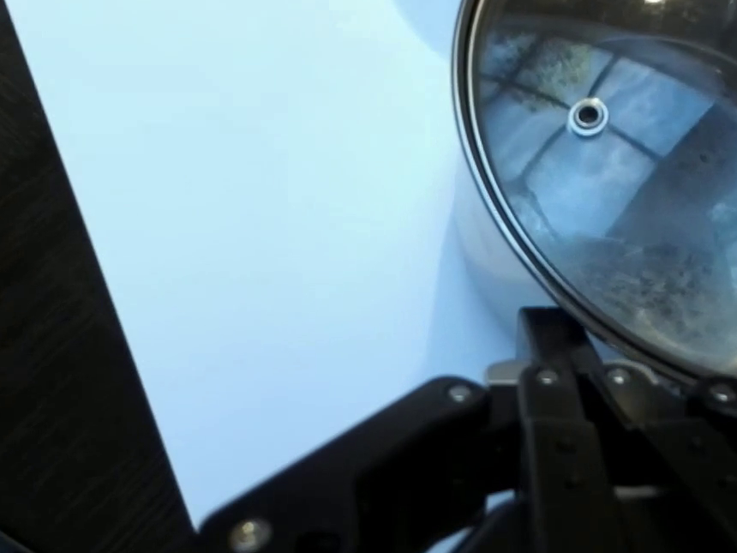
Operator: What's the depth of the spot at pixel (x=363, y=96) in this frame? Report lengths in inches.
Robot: 10.7 in.
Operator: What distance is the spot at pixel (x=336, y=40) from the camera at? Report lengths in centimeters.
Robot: 28.0 cm.
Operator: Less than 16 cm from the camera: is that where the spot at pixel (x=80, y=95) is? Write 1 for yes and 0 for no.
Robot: 0
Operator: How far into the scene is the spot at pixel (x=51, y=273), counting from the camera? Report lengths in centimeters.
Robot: 99.5 cm.
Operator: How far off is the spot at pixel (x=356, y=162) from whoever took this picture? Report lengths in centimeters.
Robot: 26.4 cm.
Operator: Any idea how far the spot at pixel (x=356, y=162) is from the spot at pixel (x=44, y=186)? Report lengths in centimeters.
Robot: 91.4 cm.
